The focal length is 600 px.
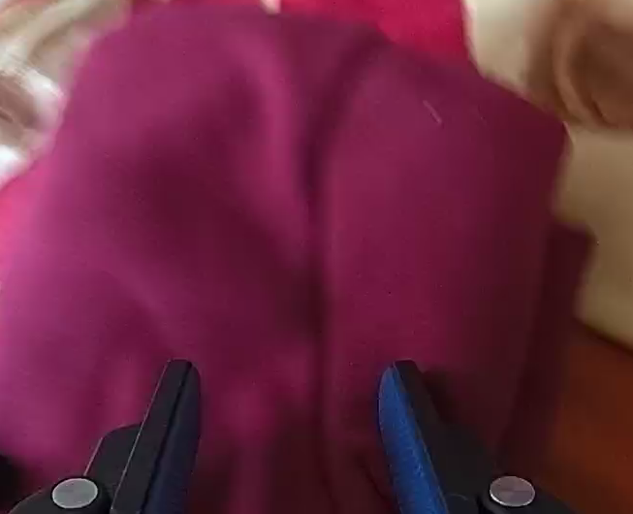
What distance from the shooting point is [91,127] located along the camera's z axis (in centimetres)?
18.7

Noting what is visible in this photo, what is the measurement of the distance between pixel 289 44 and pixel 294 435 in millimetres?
117

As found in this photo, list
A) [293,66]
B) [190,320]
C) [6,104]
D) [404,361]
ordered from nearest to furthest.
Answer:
[404,361] < [190,320] < [293,66] < [6,104]

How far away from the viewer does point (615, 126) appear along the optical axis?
25.1 centimetres

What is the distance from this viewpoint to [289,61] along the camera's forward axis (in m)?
0.174

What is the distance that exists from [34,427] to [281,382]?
74 millimetres

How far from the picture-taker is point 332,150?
0.158 meters

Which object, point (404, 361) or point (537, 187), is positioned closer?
point (404, 361)

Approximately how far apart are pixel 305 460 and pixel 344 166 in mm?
74

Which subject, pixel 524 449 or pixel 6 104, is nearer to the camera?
pixel 524 449

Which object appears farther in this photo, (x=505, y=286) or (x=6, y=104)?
(x=6, y=104)

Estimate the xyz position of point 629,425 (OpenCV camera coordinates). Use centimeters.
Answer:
(10.1, 5.4, 16.8)

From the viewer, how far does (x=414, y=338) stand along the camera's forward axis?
13.1cm

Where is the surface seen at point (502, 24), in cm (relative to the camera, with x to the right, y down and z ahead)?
(9.8, -11.9, 28.5)

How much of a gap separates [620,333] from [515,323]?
0.210ft

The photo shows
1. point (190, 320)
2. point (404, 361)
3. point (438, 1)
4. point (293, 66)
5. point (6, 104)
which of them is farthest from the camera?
point (6, 104)

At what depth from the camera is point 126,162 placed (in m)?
0.173

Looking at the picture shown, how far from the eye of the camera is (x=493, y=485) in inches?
3.04

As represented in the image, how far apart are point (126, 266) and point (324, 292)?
2.17 inches

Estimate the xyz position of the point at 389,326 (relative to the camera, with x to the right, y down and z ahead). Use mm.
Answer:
(16, 16, 134)

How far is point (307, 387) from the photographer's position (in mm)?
133

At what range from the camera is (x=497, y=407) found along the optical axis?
0.428ft
